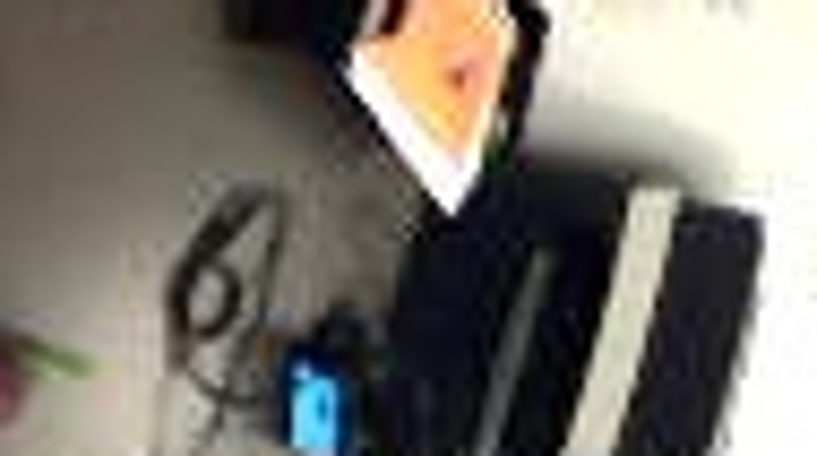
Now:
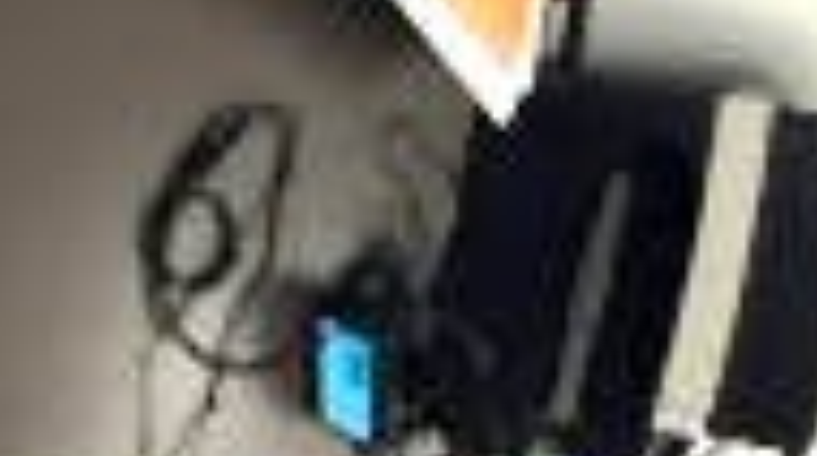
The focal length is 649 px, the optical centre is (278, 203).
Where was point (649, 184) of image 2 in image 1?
[567, 260]
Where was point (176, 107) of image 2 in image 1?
[201, 190]
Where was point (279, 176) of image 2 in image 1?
[273, 248]
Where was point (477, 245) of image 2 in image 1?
[418, 308]
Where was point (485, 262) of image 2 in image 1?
[425, 322]
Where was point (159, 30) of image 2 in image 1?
[197, 132]
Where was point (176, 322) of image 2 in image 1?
[189, 363]
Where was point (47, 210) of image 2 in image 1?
[108, 272]
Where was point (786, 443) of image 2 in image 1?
out of view
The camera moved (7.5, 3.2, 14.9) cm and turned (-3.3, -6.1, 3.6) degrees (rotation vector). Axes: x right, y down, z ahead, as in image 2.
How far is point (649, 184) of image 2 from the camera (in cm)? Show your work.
Same point in image 1: (567, 260)
Lens distortion: too large to triangulate
Estimated depth ≈ 105.3 cm
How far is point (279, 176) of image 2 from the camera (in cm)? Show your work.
Same point in image 1: (273, 248)
Lens distortion: small
Corrected for the turn = (273, 248) rotated by (3.3, 6.1, -3.6) degrees = (344, 209)
Disparity in x = 344 − 279 = 65 px
Pixels from centre = 344 − 278 = 66 px
Depth = (focal length × move right − pixels from centre × move ahead) / disparity = (649 × 7.5 − 66 × 14.9) / 65 = (4867.5 − 983.4) / 65 = 3884.1 / 65 = 59.8 cm
